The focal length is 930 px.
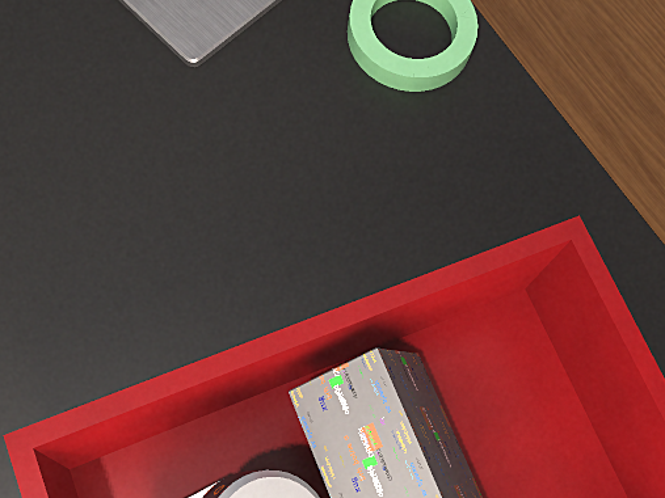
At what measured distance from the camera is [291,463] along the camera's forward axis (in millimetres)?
684

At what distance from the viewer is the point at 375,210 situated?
0.759m

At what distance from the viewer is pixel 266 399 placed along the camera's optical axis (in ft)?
2.290

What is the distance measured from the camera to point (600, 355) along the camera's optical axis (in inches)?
25.75

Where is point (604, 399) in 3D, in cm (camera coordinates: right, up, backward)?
(19.9, -11.0, -67.3)

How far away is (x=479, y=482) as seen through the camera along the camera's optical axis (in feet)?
2.262

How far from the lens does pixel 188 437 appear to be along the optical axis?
2.246 ft

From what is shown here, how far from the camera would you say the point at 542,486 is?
2.271 feet

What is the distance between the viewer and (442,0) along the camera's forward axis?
0.811 m

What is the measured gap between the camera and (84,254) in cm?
72.7

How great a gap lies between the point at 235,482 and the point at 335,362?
17.3 centimetres

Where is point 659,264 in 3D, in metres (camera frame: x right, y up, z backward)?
(0.272, -0.013, -0.763)

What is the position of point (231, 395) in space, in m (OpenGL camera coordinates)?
(-0.071, -0.103, -0.658)
